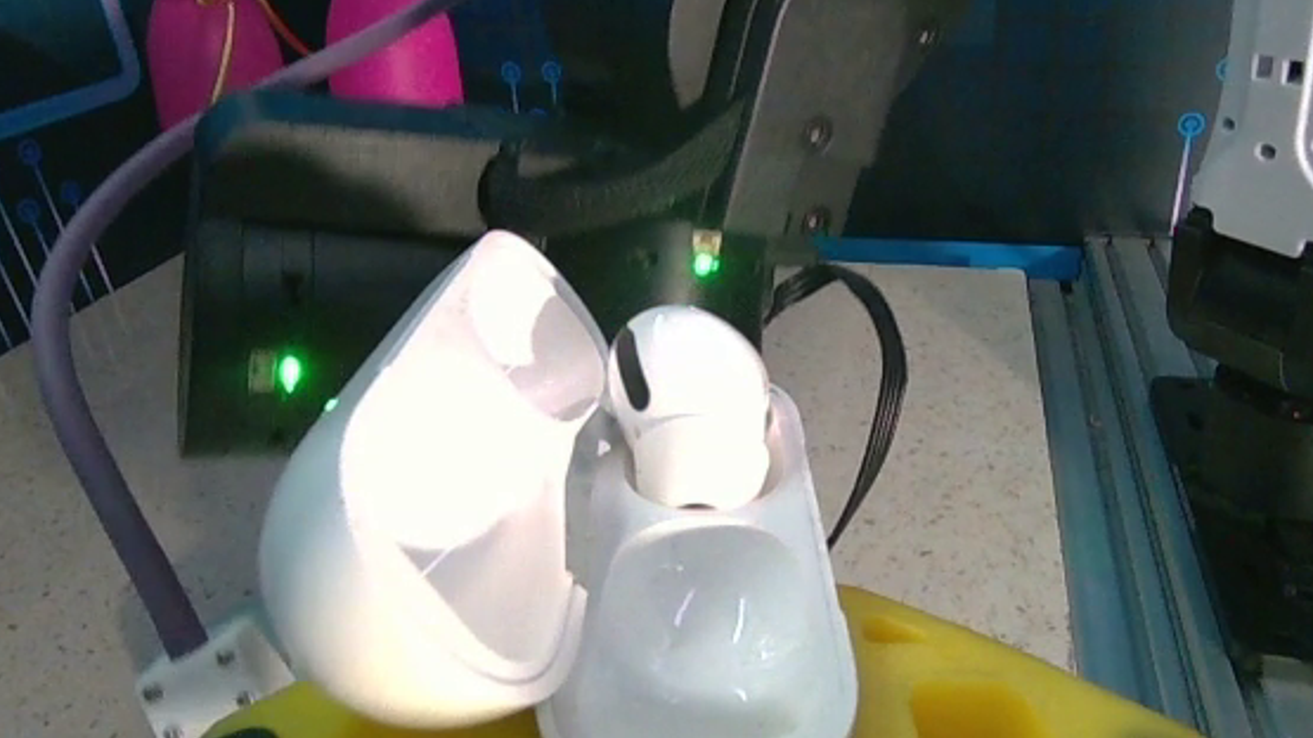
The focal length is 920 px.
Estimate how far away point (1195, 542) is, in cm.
39.7
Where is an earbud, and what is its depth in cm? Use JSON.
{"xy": [689, 386], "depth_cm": 8.0}
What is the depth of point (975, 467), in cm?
46.0
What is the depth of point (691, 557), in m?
0.064
